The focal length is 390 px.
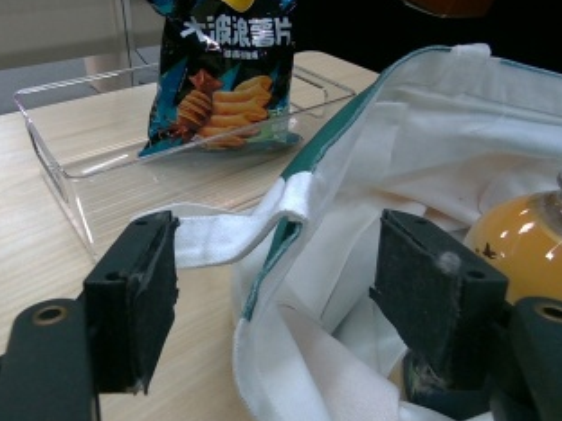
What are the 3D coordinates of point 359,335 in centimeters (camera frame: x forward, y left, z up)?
(25.0, -4.9, -7.9)

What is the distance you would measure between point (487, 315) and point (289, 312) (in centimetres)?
15.3

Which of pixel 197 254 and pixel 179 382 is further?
pixel 179 382

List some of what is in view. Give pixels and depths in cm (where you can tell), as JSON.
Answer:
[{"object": "clear plastic tray", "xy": [58, 157]}, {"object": "white tote bag", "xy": [442, 119], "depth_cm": 27.2}, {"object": "blue chip bag", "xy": [226, 76], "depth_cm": 33.3}, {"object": "orange juice bottle", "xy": [557, 247], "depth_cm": 12.9}]

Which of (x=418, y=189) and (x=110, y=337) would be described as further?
(x=418, y=189)

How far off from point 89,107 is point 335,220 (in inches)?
13.39

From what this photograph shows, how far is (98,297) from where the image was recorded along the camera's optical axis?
0.07 metres

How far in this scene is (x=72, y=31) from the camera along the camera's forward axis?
4.394 feet

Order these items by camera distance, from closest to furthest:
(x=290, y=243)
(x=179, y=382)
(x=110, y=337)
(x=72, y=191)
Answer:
(x=110, y=337)
(x=290, y=243)
(x=179, y=382)
(x=72, y=191)

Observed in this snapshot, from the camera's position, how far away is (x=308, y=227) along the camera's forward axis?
144mm

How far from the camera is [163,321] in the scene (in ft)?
0.28

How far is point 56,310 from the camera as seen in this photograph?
6.4 centimetres

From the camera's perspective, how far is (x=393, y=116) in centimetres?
26.6

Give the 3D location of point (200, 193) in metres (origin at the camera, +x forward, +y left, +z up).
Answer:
(0.346, 0.072, 0.015)

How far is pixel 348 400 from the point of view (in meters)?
0.18

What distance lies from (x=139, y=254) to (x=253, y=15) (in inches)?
11.92

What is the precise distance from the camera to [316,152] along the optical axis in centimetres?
17.2

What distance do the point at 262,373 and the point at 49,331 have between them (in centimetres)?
9.6
